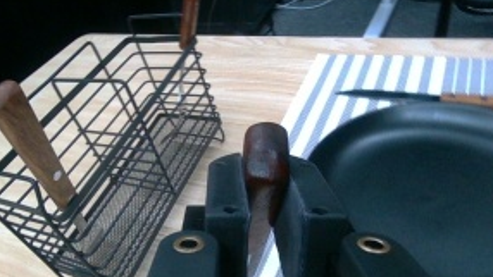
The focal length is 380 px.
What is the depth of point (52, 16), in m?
1.130
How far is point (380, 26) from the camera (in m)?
1.590
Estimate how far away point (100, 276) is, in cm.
27.6
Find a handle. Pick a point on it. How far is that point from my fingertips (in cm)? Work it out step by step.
Where the fingertips would meet: at (251, 191), depth ≈ 11.2 cm
Handle: at (6, 104), depth ≈ 15.6 cm
Forward = object depth - fingertip depth = 15.6 - 11.2 = 4.4 cm
Right of the fingertips ≈ -9.9 cm
Down from the fingertips ≈ -3.4 cm
Total distance = √(forward² + right² + down²) = √(4.4² + (-9.9)² + (-3.4)²) = 11.4 cm
